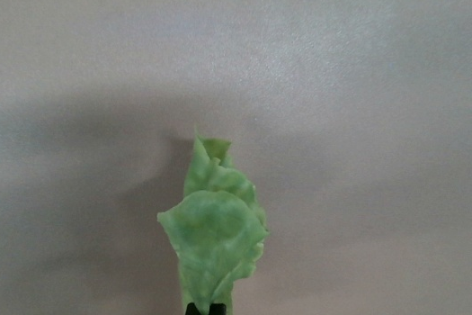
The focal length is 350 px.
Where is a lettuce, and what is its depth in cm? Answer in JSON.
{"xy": [216, 230], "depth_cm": 15.0}
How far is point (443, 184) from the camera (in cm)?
22.3
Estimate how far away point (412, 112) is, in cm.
20.9
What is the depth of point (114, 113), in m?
0.20
